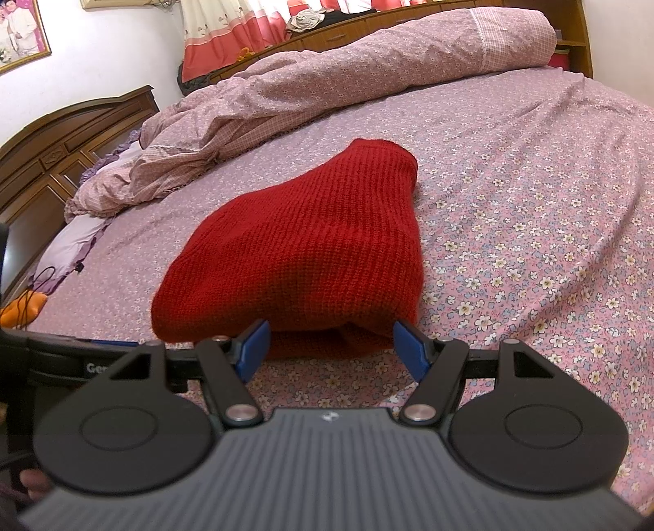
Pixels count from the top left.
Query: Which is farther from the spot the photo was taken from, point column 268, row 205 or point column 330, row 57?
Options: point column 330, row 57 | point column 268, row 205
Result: point column 330, row 57
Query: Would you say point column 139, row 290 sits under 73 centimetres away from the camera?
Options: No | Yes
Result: Yes
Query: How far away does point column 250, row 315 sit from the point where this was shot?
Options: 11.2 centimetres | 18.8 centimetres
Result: 18.8 centimetres
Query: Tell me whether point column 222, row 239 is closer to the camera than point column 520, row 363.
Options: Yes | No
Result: No
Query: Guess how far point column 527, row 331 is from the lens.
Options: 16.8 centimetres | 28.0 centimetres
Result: 16.8 centimetres
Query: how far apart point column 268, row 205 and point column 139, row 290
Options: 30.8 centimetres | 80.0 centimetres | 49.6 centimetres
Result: 30.8 centimetres
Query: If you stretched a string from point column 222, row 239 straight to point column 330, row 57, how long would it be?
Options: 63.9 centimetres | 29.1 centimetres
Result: 63.9 centimetres
